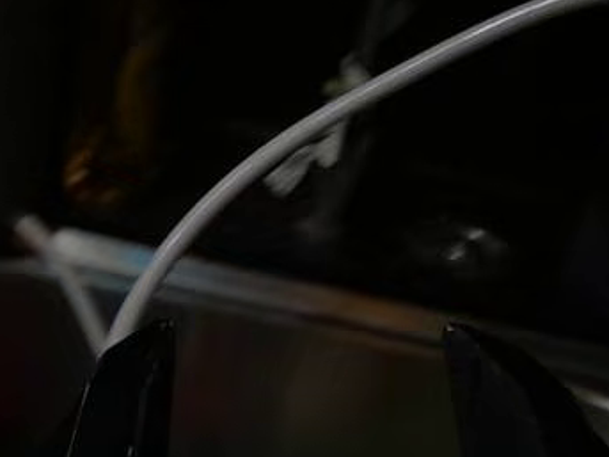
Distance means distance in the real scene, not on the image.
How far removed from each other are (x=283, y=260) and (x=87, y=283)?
12.3 cm

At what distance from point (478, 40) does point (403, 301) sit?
18.4 cm

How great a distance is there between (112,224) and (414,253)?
20.1 cm

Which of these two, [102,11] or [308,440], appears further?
[308,440]

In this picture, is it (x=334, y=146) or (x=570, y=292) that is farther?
(x=570, y=292)

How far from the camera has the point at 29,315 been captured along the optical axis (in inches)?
16.79

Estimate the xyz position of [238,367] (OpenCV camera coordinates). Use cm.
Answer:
(-4.2, 8.7, 45.0)

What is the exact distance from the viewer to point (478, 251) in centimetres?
50.0

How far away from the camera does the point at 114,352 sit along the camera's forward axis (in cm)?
8.6

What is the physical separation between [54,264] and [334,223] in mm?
183

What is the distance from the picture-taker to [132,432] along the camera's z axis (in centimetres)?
7.6

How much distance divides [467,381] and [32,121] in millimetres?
363

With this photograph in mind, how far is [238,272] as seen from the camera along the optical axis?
45.7 centimetres

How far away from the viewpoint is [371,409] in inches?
17.96

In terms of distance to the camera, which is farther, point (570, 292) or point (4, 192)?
point (570, 292)

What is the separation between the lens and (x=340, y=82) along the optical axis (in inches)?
17.52

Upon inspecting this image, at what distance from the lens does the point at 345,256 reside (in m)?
0.470

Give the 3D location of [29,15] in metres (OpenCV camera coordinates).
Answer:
(-0.147, -0.113, 0.370)

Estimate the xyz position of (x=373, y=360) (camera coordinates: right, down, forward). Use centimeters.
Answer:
(4.2, 8.1, 44.5)

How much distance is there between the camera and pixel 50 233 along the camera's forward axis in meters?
0.434

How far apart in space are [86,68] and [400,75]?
19.4 cm
